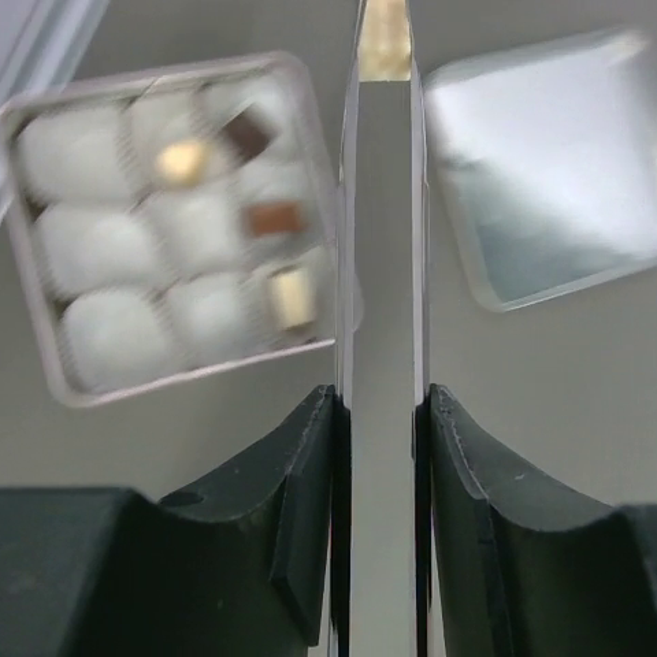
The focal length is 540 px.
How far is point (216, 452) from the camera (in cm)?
37.6
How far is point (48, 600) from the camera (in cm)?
3.0
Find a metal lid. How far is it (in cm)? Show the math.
Location: (556, 164)
Edges: (527, 47), (596, 283)
Size in the image = sqrt((596 - 527)^2 + (283 - 47)^2) = 246 px
Real size ≈ 19.2 cm
Distance = focal length * real size / size in the image = 540 * 19.2 / 246 = 42.1 cm
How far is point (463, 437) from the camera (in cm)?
10.4
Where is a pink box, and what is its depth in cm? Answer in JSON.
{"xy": [111, 337], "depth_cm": 35.0}
